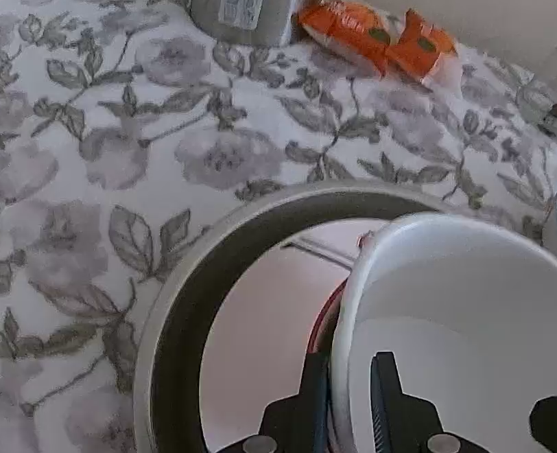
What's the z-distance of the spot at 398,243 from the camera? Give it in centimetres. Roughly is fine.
It's about 13 cm away.
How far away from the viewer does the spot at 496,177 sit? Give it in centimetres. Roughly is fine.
Somewhere near 34 cm.
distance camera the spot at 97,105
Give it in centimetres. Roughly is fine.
Maybe 30 cm.
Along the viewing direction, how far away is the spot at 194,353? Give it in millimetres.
170 mm, roughly.
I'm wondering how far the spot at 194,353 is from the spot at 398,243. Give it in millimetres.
Somewhere around 96 mm.
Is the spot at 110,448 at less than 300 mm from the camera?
yes
